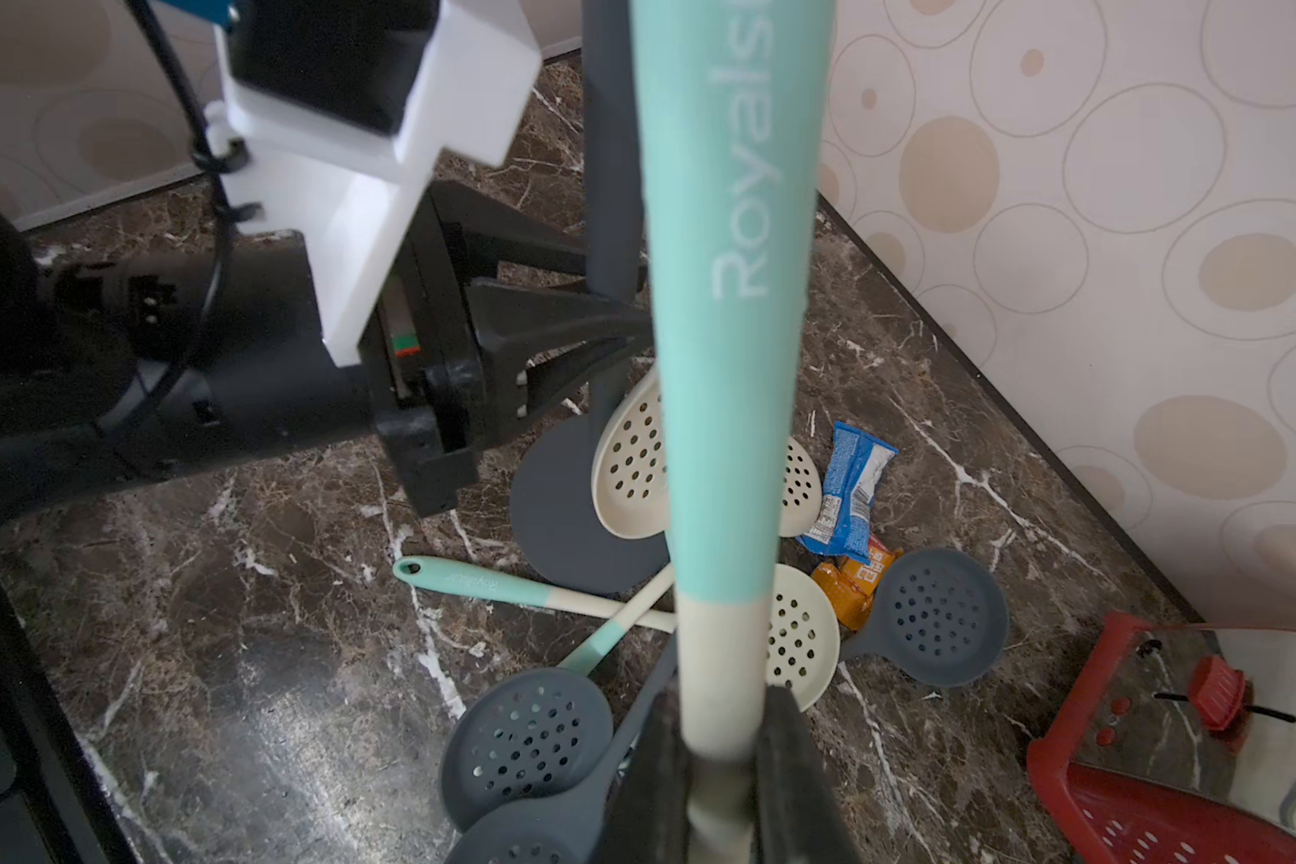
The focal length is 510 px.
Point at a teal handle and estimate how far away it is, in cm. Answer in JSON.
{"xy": [454, 577], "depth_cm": 36.0}
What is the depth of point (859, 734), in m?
0.398
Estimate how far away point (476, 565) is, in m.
0.378
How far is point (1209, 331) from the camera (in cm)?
41.8
